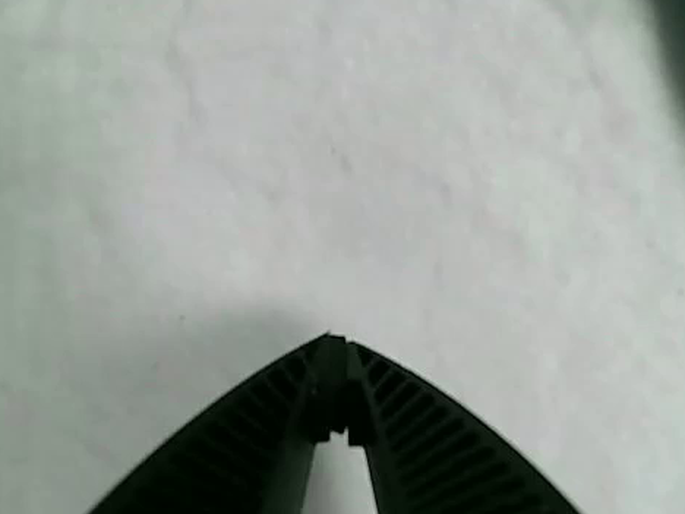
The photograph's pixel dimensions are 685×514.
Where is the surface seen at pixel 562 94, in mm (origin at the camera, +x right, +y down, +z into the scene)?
(56, -41, 165)

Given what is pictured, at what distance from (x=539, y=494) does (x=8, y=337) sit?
0.143 metres

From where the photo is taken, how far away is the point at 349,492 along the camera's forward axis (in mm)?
157

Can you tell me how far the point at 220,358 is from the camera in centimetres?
16.6

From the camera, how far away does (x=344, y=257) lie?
0.165m

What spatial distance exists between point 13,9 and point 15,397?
104mm

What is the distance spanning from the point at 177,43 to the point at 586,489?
15.2 cm

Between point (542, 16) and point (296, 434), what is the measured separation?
0.403 ft

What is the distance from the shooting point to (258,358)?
0.165m

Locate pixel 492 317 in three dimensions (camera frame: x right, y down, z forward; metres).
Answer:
(0.037, 0.015, 0.159)

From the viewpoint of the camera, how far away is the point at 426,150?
167mm

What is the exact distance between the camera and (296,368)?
4.92 inches

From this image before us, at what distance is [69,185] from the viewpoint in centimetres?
17.9

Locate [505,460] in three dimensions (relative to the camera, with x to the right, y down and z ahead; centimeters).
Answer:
(2.4, 3.0, 9.7)

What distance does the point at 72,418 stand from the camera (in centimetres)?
17.2

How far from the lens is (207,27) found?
0.177 meters

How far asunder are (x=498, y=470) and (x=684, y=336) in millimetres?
83

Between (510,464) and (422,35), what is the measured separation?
0.113m
